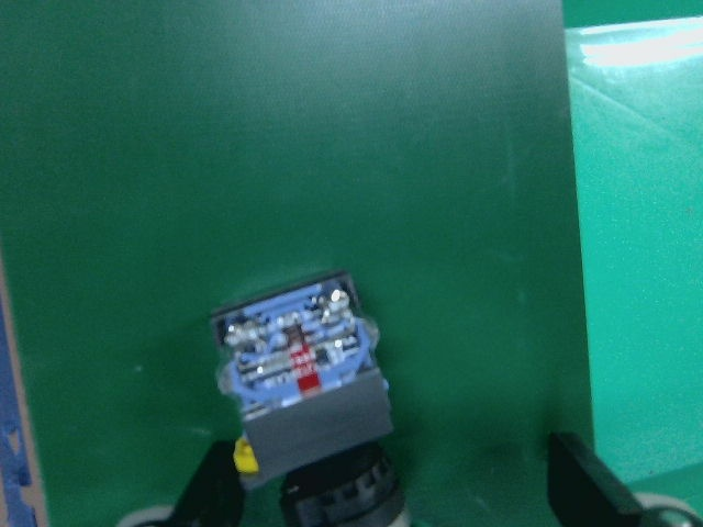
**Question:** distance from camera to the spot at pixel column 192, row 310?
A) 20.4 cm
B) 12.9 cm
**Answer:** B

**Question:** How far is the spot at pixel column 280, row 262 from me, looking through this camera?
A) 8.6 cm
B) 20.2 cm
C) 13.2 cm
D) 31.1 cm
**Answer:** C

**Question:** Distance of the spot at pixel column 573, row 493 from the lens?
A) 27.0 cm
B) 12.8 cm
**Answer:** B

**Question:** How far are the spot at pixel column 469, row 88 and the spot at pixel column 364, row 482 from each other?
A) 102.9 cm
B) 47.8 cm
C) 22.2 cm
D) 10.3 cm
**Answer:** D

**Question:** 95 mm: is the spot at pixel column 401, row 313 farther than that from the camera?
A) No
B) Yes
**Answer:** B

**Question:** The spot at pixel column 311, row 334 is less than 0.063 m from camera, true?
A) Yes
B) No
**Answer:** B

